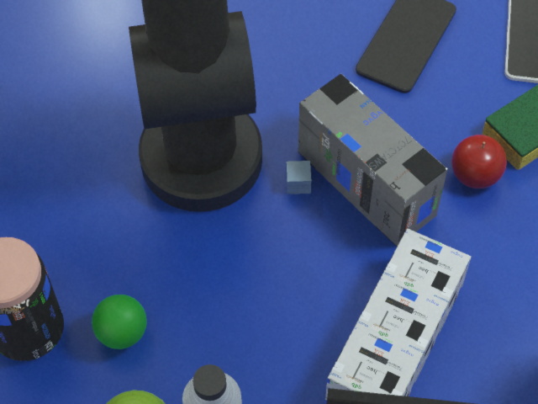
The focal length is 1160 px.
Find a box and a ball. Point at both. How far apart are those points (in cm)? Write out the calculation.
Box: pixel (401, 318), depth: about 116.3 cm
Ball: pixel (118, 321), depth: about 117.9 cm
Gap in the image plane: about 28.5 cm
Depth gap = 117.9 - 116.3 = 1.6 cm
Distance = sqrt(gap in the image plane^2 + depth gap^2) = sqrt(28.5^2 + 1.6^2) = 28.5 cm
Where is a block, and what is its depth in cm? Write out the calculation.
Location: (298, 177)
Edges: (298, 161), (298, 193)
Size in pixels = 193 - 161 = 32 px
Actual size: about 3.6 cm
Distance = focal length * actual size / size in pixels = 1160 * 3.6 / 32 = 130.5 cm
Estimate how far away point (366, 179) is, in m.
1.241
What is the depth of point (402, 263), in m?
1.194
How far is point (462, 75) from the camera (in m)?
1.403
